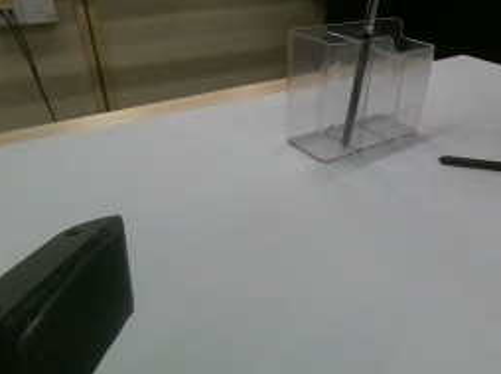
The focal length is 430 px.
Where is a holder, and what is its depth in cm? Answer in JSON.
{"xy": [324, 46], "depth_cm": 32.3}
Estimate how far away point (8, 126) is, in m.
1.294
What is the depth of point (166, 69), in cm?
153.2
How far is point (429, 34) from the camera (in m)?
1.233
